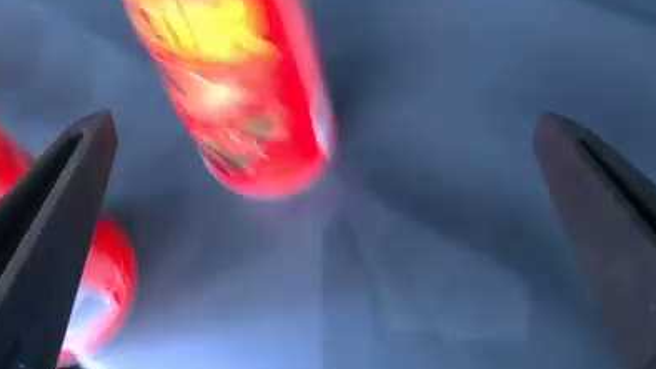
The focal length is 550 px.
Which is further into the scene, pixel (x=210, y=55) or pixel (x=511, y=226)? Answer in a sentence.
That's pixel (x=511, y=226).
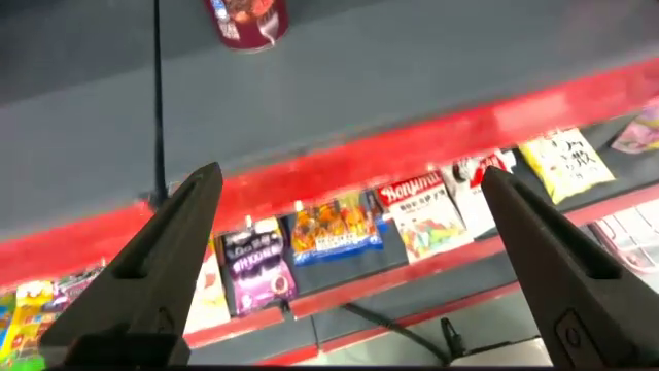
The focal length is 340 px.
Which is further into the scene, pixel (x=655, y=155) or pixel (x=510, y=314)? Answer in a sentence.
That's pixel (x=510, y=314).
